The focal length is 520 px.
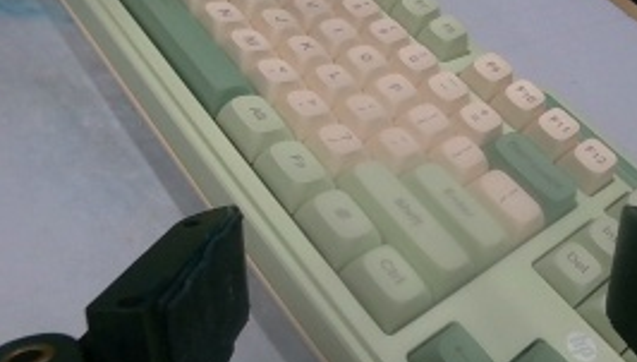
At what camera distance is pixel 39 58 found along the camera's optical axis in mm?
216

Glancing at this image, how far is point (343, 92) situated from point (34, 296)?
116 millimetres

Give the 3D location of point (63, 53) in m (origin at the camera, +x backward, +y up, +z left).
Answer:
(-0.221, 0.049, 0.098)

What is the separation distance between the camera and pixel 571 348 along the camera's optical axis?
142 millimetres

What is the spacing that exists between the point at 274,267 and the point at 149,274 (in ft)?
0.273

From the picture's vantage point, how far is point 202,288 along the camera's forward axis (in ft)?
0.254

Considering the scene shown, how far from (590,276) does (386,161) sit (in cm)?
7.6

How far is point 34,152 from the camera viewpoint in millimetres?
184

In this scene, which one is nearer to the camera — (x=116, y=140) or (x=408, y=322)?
(x=408, y=322)

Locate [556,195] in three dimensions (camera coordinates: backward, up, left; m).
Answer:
(-0.172, -0.005, -0.083)

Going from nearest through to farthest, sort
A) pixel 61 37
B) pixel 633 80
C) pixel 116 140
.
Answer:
pixel 116 140 < pixel 61 37 < pixel 633 80

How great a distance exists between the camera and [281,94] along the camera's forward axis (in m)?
0.189

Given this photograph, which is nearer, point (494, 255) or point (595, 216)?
point (494, 255)

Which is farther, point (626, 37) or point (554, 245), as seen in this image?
point (626, 37)

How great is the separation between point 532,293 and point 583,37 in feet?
0.882

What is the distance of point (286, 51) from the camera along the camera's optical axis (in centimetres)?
20.6

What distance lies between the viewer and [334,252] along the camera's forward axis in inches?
5.89

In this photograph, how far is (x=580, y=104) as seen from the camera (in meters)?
0.289

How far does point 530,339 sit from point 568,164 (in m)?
0.078

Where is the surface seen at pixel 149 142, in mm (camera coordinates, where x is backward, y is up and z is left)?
(-198, 13, 59)

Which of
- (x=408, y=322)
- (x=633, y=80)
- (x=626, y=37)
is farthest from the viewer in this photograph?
(x=626, y=37)

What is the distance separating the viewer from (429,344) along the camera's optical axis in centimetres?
13.5

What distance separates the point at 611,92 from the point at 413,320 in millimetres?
246
